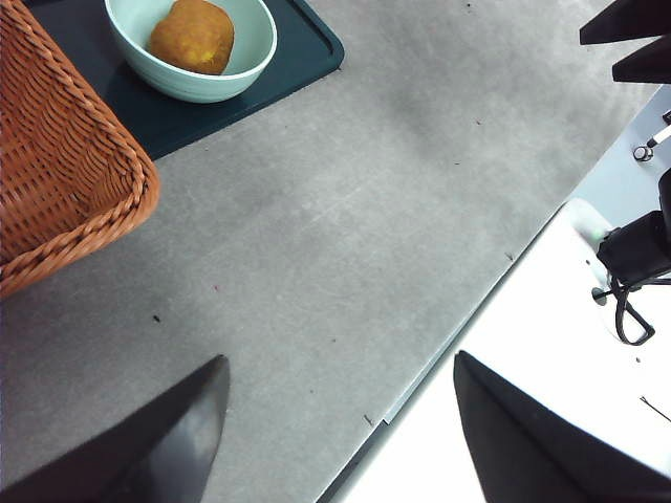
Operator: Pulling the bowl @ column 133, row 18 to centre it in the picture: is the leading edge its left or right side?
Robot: right
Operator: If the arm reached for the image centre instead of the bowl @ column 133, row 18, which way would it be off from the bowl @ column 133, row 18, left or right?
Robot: right
